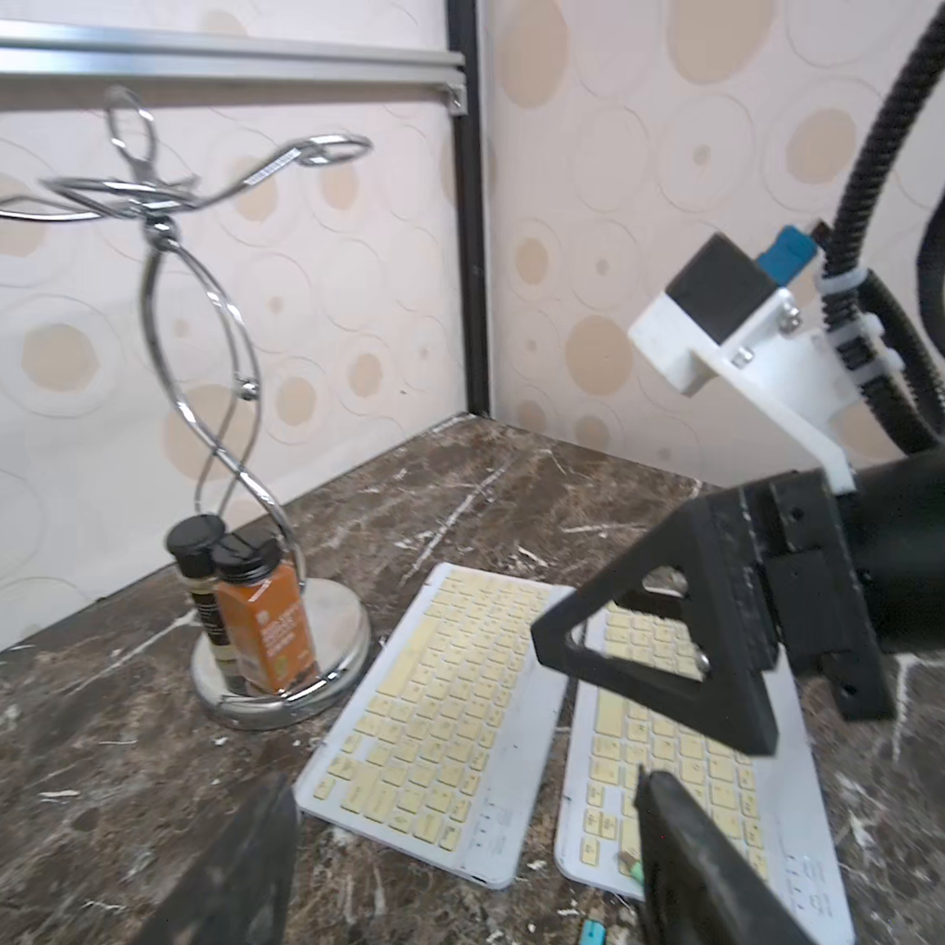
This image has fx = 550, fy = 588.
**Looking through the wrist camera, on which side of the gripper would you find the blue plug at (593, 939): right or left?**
right

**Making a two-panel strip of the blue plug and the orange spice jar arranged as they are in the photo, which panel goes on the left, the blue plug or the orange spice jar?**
the orange spice jar

